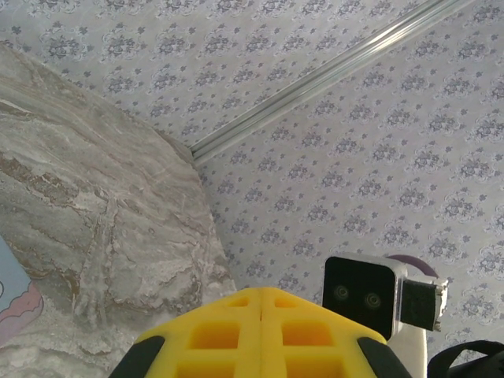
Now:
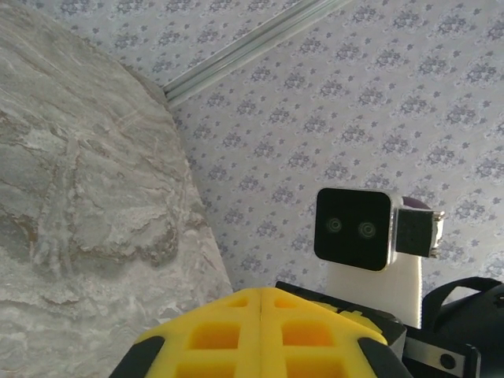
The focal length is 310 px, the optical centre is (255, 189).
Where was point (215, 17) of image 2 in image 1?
[238, 87]
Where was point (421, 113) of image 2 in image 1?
[435, 166]
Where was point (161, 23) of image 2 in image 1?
[191, 94]
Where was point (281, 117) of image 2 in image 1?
[300, 173]
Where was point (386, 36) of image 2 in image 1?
[395, 98]
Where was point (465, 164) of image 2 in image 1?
[484, 216]
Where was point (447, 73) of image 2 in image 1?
[457, 130]
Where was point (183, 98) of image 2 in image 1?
[209, 156]
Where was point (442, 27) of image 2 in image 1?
[448, 89]
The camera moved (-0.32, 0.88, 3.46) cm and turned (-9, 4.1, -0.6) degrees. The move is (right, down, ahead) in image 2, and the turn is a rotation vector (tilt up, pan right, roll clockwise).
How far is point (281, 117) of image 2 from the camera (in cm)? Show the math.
Match in image 1: (300, 173)
Lens distortion: small
Without the rotation = (300, 173) rotated by (9, -4.1, 0.6) degrees = (279, 124)
Parallax in y = 124 - 117 = 7 px, too small to triangulate
Estimated depth ≈ 72.2 cm
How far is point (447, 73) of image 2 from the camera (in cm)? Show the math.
Match in image 1: (457, 130)
Lens distortion: small
Without the rotation = (457, 130) rotated by (9, -4.1, 0.6) degrees = (435, 83)
Parallax in x = 435 - 447 = -12 px
Pixels from centre = 435 - 255 = 180 px
Depth = (focal length × move right - pixels from centre × move ahead) / parallax = (310 × (-0.32) - 180 × 3.46) / (-12) = (-99.2 - 622.8) / (-12) = -722 / (-12) = 60.2 cm
